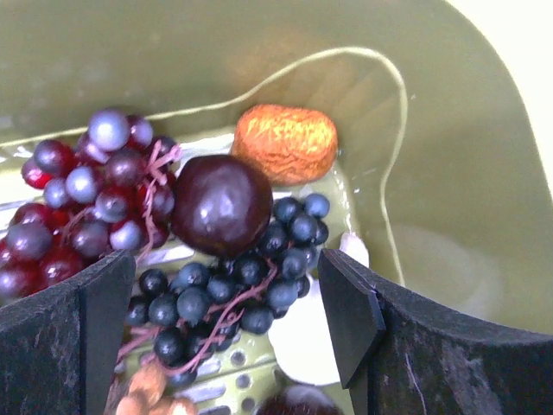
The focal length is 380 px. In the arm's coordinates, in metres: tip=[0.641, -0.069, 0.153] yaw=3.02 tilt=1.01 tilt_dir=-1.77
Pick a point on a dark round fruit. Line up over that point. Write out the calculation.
Dark round fruit: pixel (220, 205)
Spot straight below the gripper: (216, 257)
Offset right in the picture ≈ 0.002 m
Offset up in the picture ≈ 0.027 m
Picture right, in the arm's axes = (cos(yaw), sin(yaw)) = (cos(3.02), sin(3.02)) = (-0.993, 0.121)
Picture up, in the arm's axes = (-sin(yaw), cos(yaw)) = (-0.121, -0.993)
Move = offset right × picture right + offset up × picture up = 0.002 × (-0.993, 0.121) + 0.027 × (-0.121, -0.993) = (-0.005, -0.027) m
New position = tip + move = (0.641, -0.069) + (-0.005, -0.027) = (0.636, -0.096) m
Distance to move = √((-0.005)² + (-0.027)²) = 0.027 m
Lined up to begin with (within 0.02 m)? 0.027 ≥ 0.02, so no
